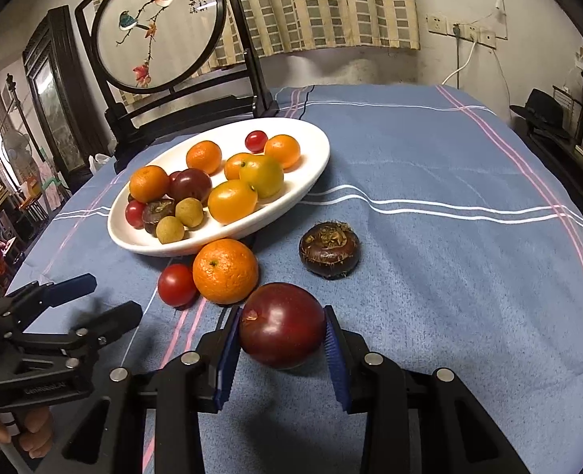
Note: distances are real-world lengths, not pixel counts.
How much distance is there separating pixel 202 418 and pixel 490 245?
23.6 centimetres

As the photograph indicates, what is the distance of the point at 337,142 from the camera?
0.301 m

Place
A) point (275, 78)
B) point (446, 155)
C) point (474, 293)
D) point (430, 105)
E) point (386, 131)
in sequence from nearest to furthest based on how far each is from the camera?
1. point (474, 293)
2. point (446, 155)
3. point (386, 131)
4. point (430, 105)
5. point (275, 78)

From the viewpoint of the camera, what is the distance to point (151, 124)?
43.2cm

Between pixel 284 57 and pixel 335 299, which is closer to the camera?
pixel 335 299

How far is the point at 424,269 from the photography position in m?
0.150

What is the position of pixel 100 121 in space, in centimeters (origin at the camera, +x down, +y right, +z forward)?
(-79.4, -125.5, 113.7)

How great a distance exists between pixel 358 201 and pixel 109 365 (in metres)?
0.243

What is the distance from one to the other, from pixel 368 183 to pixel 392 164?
4.8cm

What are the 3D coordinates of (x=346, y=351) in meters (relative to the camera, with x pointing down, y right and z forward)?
(0.041, 0.020, 0.081)

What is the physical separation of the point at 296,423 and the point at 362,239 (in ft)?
0.422

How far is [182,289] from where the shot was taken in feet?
0.510

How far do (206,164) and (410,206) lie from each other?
0.224 meters

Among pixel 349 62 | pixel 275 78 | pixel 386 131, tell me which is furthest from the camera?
pixel 275 78

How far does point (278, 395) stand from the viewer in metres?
0.113

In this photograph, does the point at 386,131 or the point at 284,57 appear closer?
the point at 386,131

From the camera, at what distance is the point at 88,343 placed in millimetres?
88

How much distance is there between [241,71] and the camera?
346 mm

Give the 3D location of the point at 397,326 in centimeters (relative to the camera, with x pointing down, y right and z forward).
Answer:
(5.1, 6.2, 12.7)

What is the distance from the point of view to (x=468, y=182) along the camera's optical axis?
204 mm

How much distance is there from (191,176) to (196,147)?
75 mm

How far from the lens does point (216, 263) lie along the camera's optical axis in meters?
0.147

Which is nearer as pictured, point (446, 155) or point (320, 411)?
point (320, 411)
